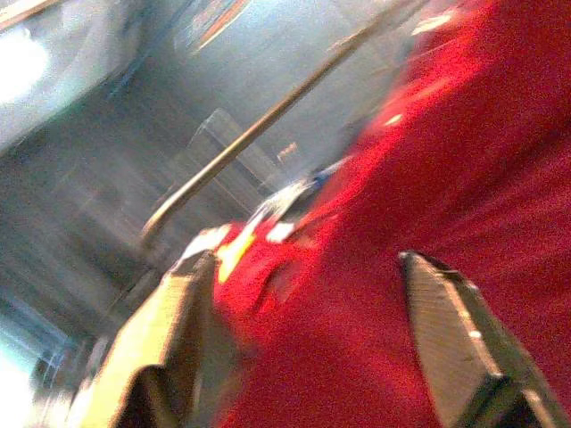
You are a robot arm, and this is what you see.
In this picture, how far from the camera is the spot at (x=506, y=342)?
I'd say 0.068 metres.

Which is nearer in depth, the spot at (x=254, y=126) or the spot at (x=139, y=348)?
The spot at (x=139, y=348) sits closer.

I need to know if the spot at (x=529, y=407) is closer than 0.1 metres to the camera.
yes

